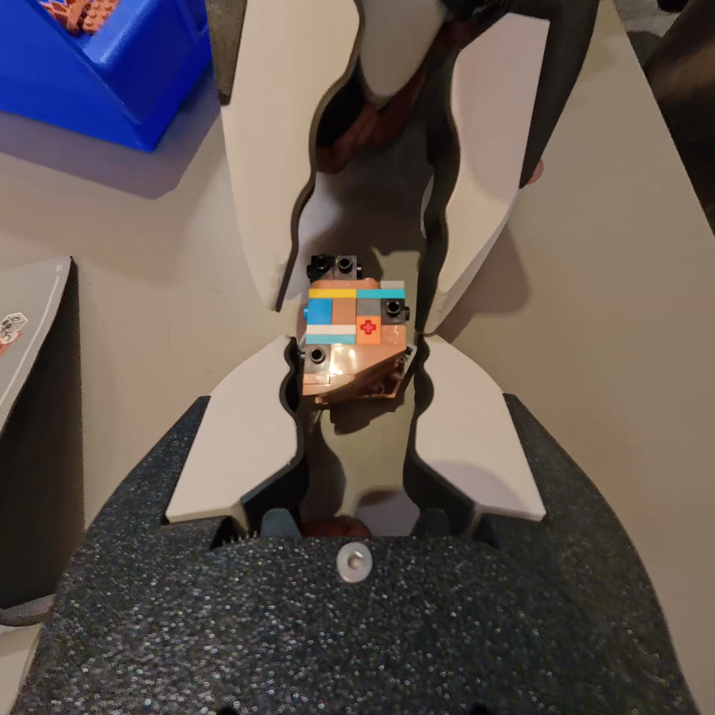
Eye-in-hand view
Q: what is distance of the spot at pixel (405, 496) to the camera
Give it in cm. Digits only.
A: 13.2
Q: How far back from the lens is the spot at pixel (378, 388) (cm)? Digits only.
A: 12.2
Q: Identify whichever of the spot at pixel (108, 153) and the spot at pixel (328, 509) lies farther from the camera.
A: spot at pixel (108, 153)
